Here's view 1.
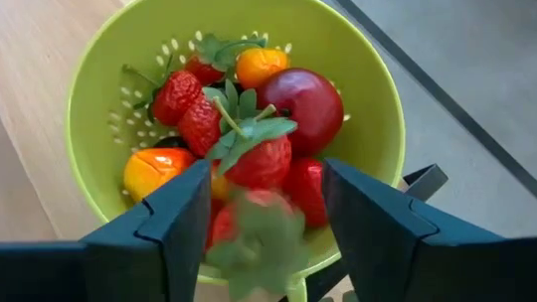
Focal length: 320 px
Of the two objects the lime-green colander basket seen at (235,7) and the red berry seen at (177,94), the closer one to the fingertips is the red berry.
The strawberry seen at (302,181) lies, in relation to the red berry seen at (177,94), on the right side of it in the image.
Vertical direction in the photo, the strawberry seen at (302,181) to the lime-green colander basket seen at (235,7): up.
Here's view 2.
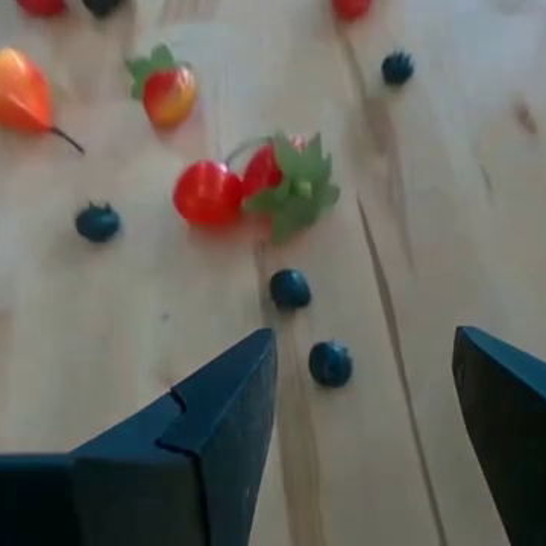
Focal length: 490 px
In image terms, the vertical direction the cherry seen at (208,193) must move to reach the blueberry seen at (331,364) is down.
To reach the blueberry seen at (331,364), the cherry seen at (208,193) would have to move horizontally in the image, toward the right.
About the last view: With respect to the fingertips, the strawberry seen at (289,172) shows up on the left side of the frame.
